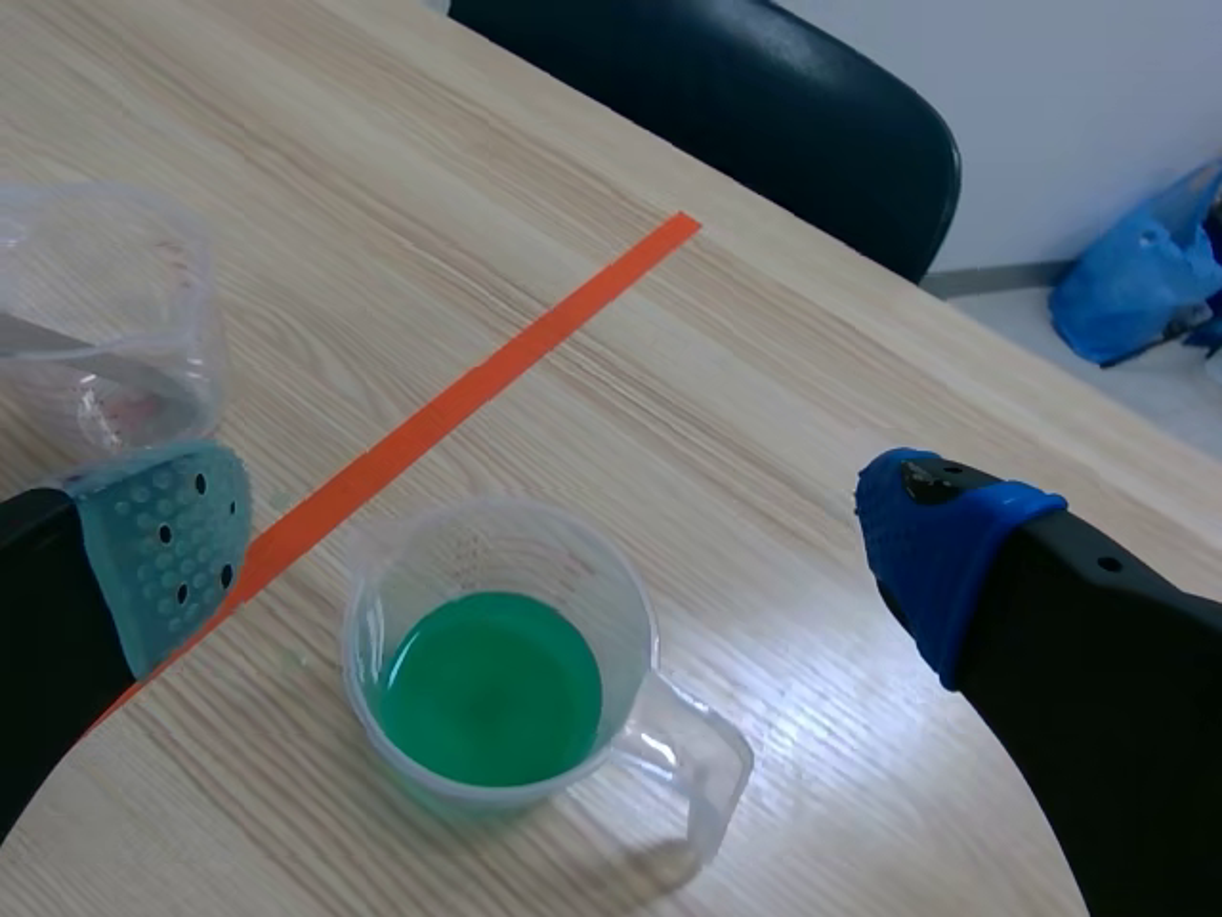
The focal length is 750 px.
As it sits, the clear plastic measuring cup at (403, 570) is 0.08 metres tall.
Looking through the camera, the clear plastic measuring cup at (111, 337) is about 0.36 metres away.
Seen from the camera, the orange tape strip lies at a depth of 0.31 metres.
